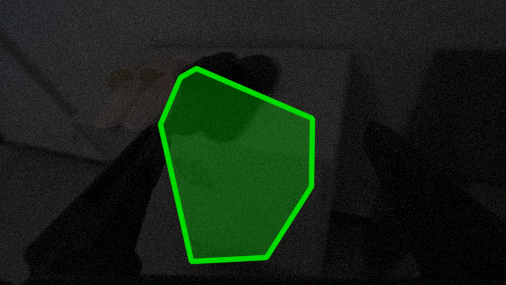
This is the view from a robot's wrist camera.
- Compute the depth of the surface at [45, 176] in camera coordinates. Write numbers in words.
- one hundred twenty-seven centimetres
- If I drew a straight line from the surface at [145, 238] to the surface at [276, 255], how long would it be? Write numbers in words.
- fifty-six centimetres
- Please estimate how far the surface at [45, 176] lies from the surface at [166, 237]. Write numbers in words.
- seventy-six centimetres
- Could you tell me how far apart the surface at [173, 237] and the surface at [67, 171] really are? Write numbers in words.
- sixty-eight centimetres
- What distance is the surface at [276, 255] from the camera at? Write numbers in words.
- eighty centimetres
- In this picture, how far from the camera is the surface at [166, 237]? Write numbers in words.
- one hundred two centimetres
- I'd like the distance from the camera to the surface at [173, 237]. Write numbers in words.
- one hundred one centimetres
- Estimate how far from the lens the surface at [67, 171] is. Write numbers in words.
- one hundred twenty-five centimetres
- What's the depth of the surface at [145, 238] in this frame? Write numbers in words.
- one hundred three centimetres
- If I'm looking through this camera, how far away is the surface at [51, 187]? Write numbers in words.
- one hundred twenty-three centimetres
